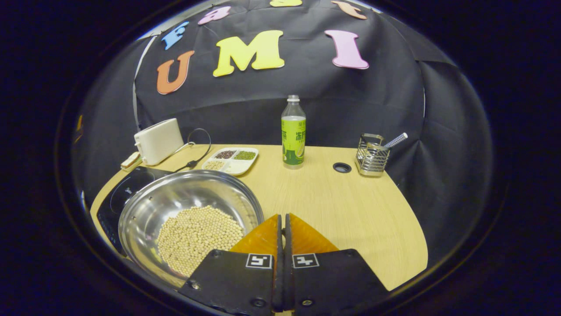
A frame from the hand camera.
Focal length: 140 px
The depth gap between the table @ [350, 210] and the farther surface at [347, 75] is 21.7 cm.
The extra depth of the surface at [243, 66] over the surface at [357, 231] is 30.5 cm.
